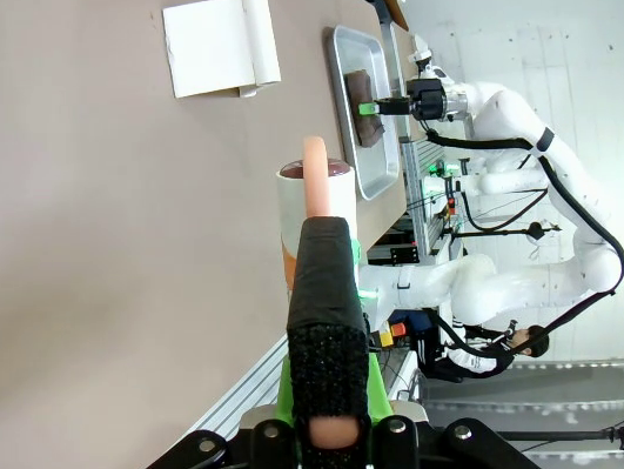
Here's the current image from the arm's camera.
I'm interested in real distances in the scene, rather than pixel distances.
Compute the norm of the vector from point (x=535, y=234) to point (x=443, y=330). Roughly is fine.
82cm

Is point (x=550, y=9) farther from the camera than point (x=133, y=35)? True or false?
True

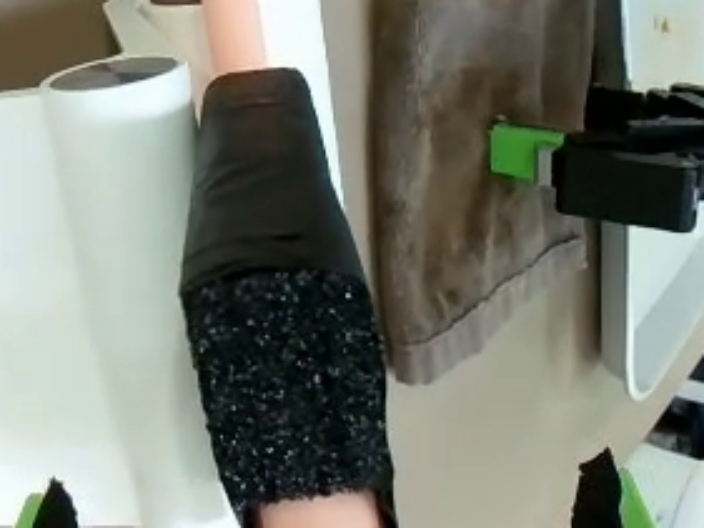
Compute the norm of the vector from point (x=51, y=141) to point (x=3, y=374). Roughly is fine.
5cm

Is point (x=51, y=141) farther from the camera than point (x=547, y=61)? True or false?
False

